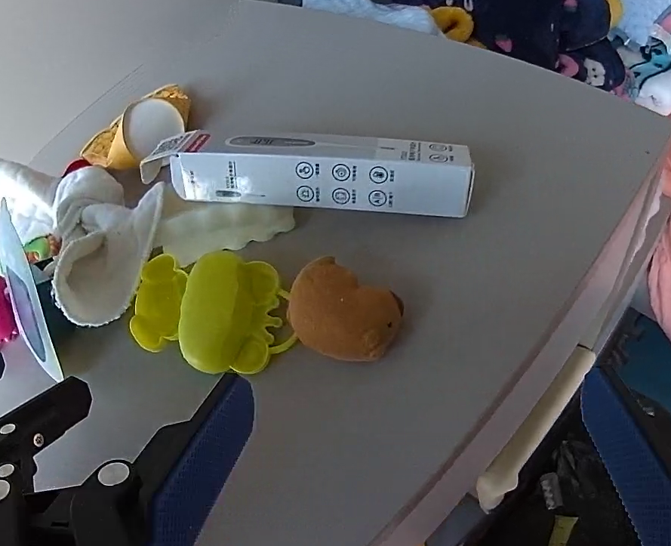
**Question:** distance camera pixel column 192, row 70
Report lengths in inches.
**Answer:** From the lens, pixel column 192, row 70 is about 15.8 in away.

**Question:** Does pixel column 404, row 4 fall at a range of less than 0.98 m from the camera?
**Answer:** Yes.

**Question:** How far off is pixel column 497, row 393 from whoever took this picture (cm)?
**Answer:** In this image, the depth of pixel column 497, row 393 is roughly 17.0 cm.

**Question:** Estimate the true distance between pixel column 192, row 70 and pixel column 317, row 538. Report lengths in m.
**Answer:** Taking depth into account, pixel column 192, row 70 and pixel column 317, row 538 are 0.401 m apart.

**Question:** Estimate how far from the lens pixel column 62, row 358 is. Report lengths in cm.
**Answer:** From the viewpoint of this photo, pixel column 62, row 358 is 24.8 cm away.

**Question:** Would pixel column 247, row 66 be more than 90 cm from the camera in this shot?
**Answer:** No.

